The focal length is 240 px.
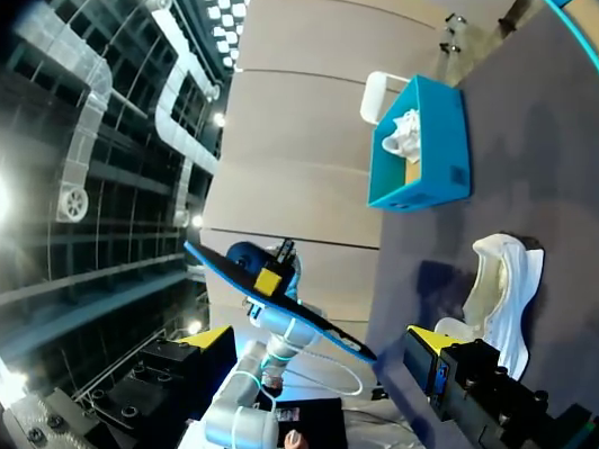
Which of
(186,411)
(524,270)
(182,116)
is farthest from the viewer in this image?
(182,116)

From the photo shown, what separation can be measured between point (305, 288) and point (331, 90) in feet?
5.59

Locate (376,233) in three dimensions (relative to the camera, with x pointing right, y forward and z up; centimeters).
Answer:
(60.9, 181.1, -6.7)

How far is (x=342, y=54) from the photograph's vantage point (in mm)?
1641

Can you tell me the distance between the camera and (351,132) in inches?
74.55

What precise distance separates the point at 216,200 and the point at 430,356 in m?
1.90

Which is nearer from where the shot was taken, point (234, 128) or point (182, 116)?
point (234, 128)

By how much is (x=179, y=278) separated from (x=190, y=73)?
5355 mm

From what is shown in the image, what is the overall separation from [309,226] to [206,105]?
5798mm

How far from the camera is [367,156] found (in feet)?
6.39

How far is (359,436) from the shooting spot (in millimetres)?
781

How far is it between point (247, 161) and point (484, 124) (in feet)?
5.91

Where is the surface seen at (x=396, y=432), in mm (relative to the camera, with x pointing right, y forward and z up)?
(499, 822, -1115)

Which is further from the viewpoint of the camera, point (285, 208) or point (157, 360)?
point (285, 208)

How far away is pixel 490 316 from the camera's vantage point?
214 millimetres

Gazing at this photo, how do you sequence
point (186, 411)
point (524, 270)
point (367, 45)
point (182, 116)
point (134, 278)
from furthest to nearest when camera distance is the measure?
1. point (182, 116)
2. point (134, 278)
3. point (367, 45)
4. point (524, 270)
5. point (186, 411)

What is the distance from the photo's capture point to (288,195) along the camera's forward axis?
1.86 metres

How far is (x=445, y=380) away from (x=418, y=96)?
0.57 metres

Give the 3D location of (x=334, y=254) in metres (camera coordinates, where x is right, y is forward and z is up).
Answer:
(0.272, 1.797, -0.233)

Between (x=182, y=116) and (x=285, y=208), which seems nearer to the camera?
(x=285, y=208)

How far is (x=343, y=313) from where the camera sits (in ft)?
6.58

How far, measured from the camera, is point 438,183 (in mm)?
428

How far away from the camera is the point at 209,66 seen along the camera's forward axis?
5103 millimetres
